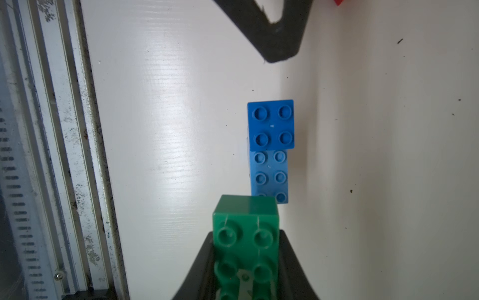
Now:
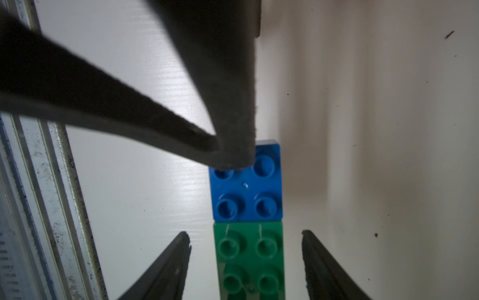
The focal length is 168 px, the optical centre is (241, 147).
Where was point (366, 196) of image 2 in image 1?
[344, 160]
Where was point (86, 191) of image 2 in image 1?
[111, 154]
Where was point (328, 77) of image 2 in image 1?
[317, 65]
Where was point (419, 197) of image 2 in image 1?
[382, 162]
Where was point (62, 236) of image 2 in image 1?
[83, 196]
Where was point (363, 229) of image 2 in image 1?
[342, 188]
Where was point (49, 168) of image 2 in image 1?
[77, 132]
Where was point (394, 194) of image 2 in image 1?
[365, 159]
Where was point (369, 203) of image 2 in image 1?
[347, 166]
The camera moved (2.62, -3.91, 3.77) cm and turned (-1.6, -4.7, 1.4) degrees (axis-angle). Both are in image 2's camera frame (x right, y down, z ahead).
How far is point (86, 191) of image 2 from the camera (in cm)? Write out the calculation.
Same point in image 1: (111, 154)
Lens distortion: small
With the camera's turn undone = (111, 154) rotated by (1.6, 4.7, -1.4) degrees = (132, 152)
Parallax in x = 132 - 86 = 46 px
Pixels from centre = 132 - 241 = -109 px
Depth = (focal length * move right - pixels from centre * move ahead) / parallax = (168 * 2.62 - (-109) * 3.77) / 46 = (440.16 - (-410.93)) / 46 = 851.09 / 46 = 18.5 cm
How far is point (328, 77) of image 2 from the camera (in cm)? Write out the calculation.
Same point in image 1: (317, 65)
Lens distortion: small, but non-square pixels can throw off triangulation
Depth by eye: about 15.0 cm
